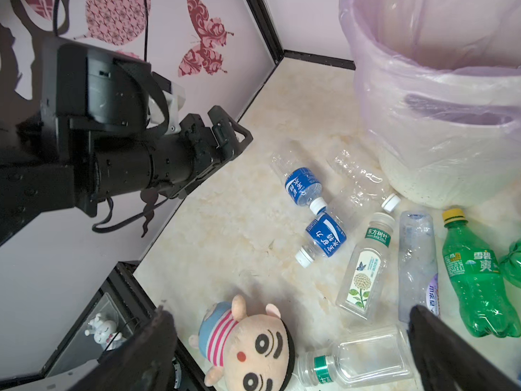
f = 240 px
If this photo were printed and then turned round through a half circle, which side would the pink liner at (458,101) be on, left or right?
left

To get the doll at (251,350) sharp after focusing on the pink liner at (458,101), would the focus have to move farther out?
yes

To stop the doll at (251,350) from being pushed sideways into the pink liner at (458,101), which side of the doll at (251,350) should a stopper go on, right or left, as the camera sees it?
right

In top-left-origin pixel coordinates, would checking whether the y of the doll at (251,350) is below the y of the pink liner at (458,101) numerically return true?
no

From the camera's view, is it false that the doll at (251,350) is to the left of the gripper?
no

